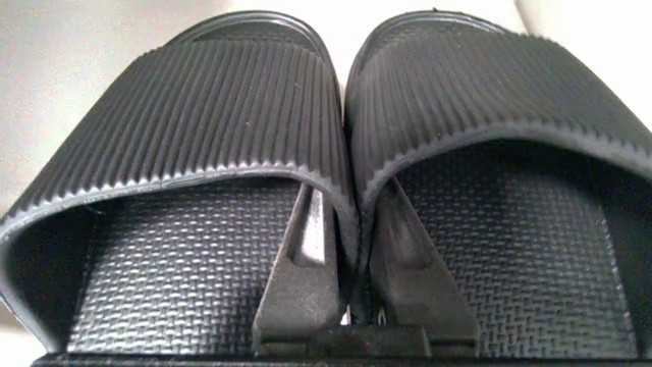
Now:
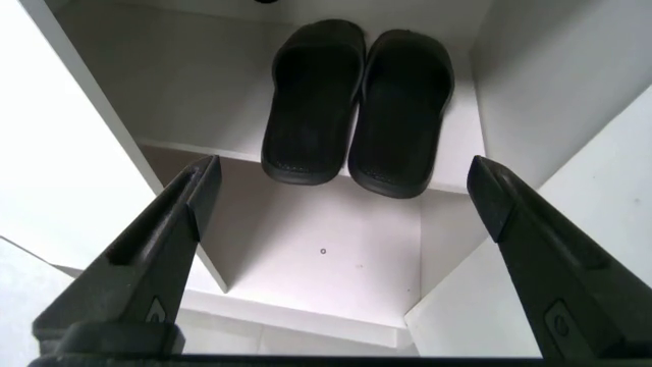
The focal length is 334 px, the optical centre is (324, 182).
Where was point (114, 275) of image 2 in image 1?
on the gripper
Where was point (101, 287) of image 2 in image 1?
on the gripper
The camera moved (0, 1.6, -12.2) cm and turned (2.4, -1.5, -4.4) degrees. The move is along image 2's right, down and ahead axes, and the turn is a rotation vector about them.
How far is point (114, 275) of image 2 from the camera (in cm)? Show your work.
Match in image 1: it moves with the camera, so can't triangulate
Depth ≈ 7.0 cm
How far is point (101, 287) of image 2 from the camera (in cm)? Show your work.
Match in image 1: it moves with the camera, so can't triangulate
Depth ≈ 6.8 cm
